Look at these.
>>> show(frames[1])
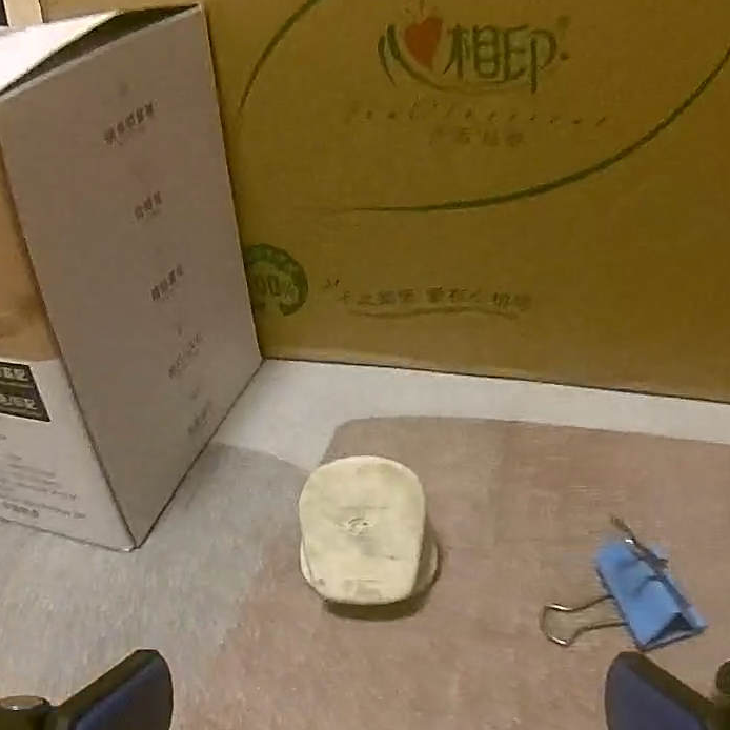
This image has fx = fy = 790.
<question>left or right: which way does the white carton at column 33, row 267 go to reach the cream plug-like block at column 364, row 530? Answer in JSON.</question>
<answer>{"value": "right"}</answer>
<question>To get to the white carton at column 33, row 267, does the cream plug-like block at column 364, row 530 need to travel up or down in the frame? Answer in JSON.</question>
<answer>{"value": "up"}</answer>
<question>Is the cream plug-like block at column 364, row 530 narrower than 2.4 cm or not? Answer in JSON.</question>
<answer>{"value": false}</answer>
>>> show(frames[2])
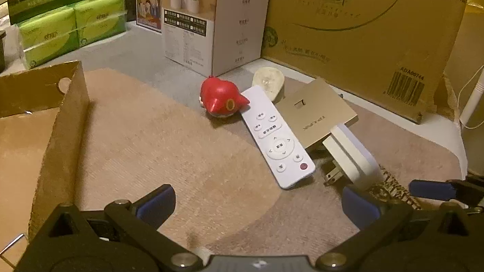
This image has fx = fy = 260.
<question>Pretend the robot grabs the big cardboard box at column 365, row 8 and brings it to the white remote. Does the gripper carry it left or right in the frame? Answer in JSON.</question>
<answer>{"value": "left"}</answer>
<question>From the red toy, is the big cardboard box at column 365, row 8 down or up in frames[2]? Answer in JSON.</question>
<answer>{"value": "up"}</answer>
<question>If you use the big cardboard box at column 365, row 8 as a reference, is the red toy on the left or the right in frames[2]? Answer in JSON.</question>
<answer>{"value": "left"}</answer>
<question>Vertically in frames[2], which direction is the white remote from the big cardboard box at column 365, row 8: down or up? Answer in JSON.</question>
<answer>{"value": "down"}</answer>
